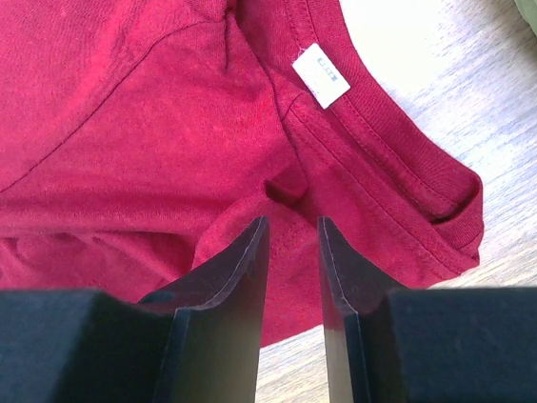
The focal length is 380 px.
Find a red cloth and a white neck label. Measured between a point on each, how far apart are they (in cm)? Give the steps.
Red cloth: pixel (162, 125), depth ≈ 18.3 cm
White neck label: pixel (318, 72), depth ≈ 17.3 cm
Offset across the image ≈ 8.0 cm
Depth offset = 18.3 - 17.3 = 1.0 cm
Straight-line distance = √(offset across the image² + depth offset²) = √(8.0² + 1.0²) = 8.1 cm
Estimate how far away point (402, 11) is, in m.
0.172
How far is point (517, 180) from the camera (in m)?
0.182
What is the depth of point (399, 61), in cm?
17.7
